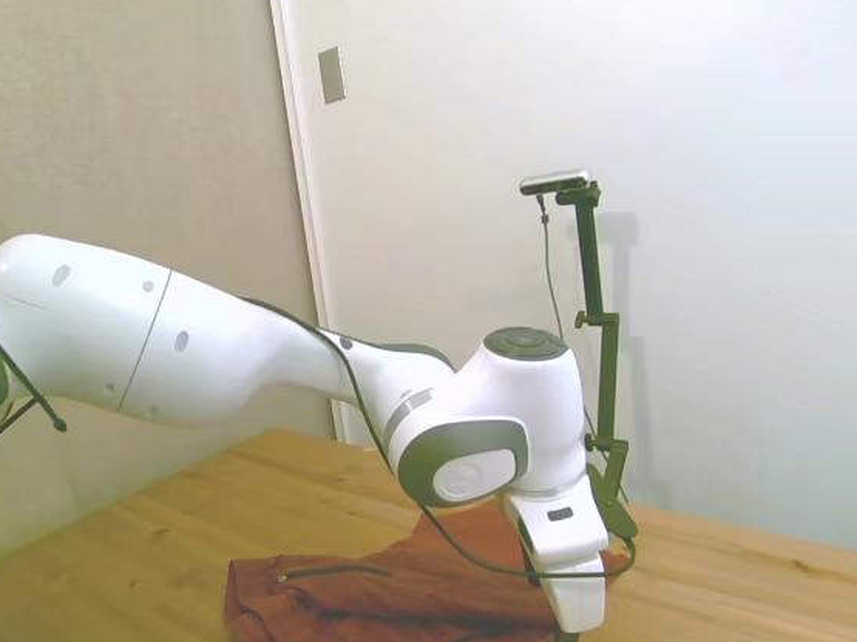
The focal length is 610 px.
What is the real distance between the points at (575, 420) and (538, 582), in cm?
28.2
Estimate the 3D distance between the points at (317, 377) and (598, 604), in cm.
31.0
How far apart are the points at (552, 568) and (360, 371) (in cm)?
23.8
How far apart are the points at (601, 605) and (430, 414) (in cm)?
22.4
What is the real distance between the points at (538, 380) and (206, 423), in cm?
25.6
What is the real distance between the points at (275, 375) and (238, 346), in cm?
11.0
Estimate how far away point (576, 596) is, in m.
0.515
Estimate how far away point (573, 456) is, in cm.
52.6
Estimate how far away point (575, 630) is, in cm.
52.9
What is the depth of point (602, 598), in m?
0.517
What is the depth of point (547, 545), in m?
0.508
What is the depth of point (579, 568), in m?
0.513
